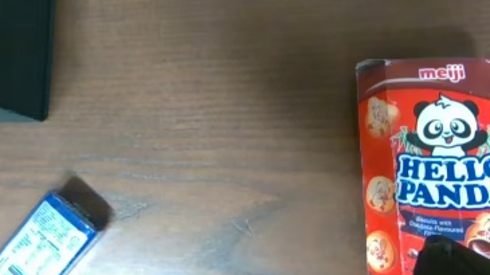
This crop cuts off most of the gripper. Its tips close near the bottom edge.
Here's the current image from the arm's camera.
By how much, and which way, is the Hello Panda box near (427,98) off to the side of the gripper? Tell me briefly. 11.9 centimeters to the right or so.
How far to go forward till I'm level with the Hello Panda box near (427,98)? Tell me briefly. 14.0 centimeters ahead.
